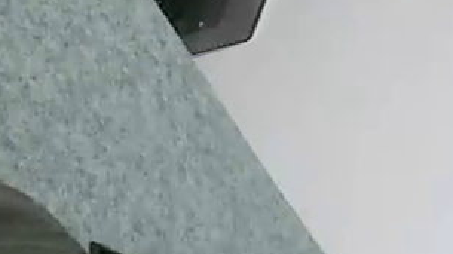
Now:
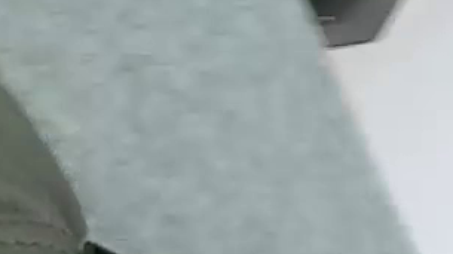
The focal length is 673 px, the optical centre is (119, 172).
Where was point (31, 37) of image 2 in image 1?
out of view
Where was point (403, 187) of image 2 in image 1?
[292, 174]
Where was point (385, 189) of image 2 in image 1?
[267, 174]
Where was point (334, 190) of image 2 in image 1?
[218, 182]
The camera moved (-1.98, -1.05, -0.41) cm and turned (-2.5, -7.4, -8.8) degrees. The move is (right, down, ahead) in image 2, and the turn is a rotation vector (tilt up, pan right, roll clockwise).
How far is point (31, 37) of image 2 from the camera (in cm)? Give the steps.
In image 1: out of view, so can't triangulate
Estimated depth ≈ 32.9 cm
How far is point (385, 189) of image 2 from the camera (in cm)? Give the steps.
In image 1: (267, 174)
Lens distortion: small
With the camera's turn undone = (267, 174) rotated by (2.5, 7.4, 8.8) degrees = (361, 175)
Disparity in x = 361 − 385 = -24 px
Pixels from centre = 361 − 119 = 242 px
Depth = (focal length × move right − pixels from centre × move ahead) ÷ disparity = (673 × (-1.98) − 242 × (-0.41)) ÷ (-24) = (-1332.54 − (-99.22)) ÷ (-24) = -1233.32 ÷ (-24) = 51.4 cm
